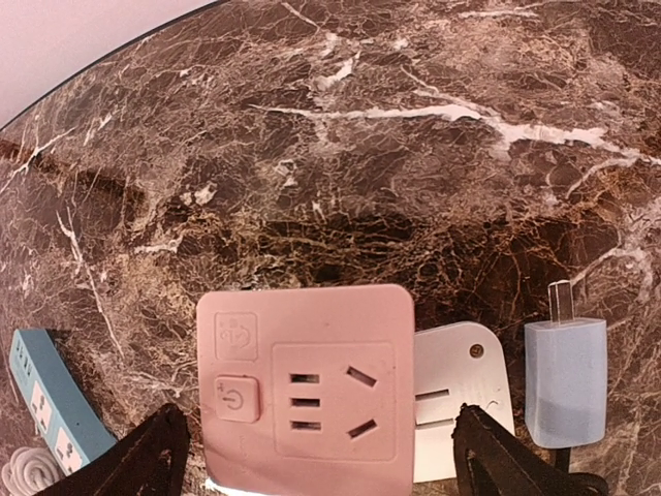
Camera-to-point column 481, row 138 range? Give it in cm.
15.2cm
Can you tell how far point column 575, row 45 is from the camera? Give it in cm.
13.7cm
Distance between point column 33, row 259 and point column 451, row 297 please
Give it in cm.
37.9cm
